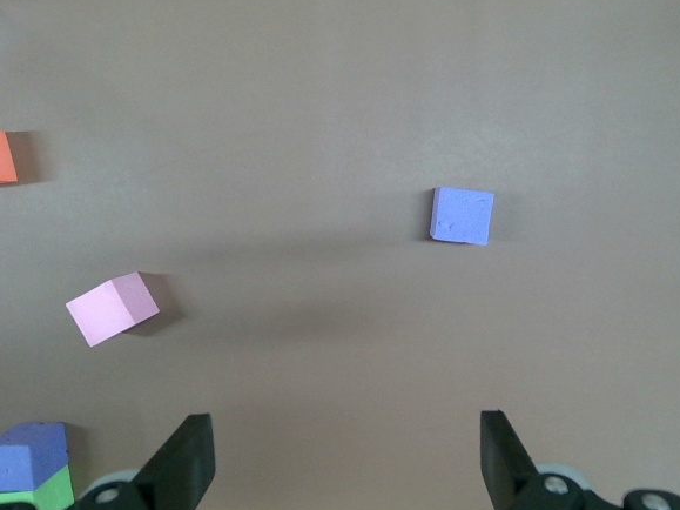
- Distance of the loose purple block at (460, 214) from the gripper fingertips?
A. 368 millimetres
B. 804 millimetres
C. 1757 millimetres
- A.
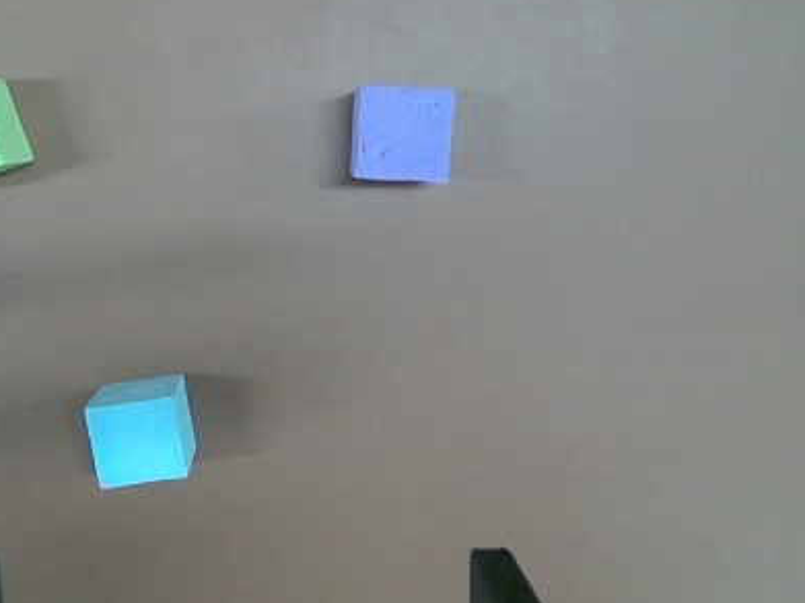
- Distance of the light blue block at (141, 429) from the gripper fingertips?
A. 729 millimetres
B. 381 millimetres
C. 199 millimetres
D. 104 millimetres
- B.
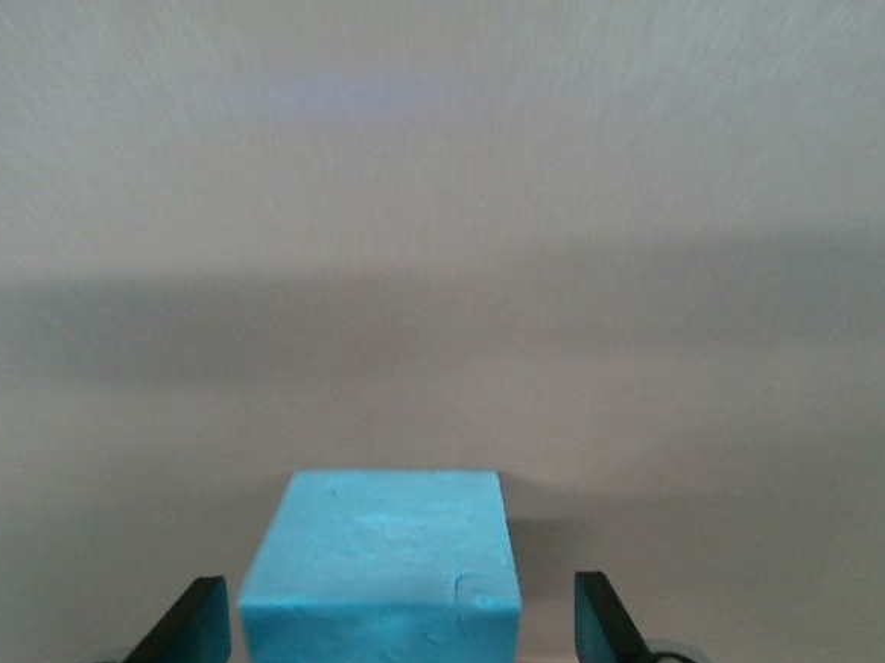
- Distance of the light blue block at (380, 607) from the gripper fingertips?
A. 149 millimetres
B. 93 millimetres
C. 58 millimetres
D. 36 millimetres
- D.
